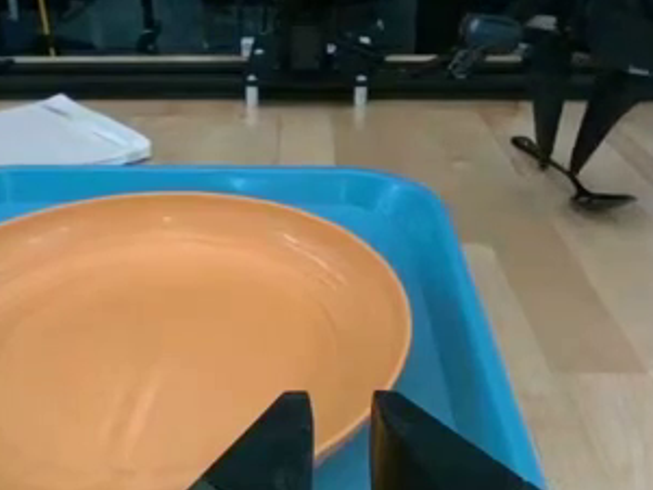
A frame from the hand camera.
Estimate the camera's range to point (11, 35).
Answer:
2.263 meters.
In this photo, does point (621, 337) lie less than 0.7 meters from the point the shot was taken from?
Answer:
Yes.
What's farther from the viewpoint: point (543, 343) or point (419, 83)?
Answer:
Point (419, 83).
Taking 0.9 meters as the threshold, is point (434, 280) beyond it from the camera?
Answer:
No.
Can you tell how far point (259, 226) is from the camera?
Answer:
0.410 meters.
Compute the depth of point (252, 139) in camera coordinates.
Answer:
0.626 meters.
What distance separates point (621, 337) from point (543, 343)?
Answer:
0.044 meters.
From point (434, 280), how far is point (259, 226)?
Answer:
0.105 meters.
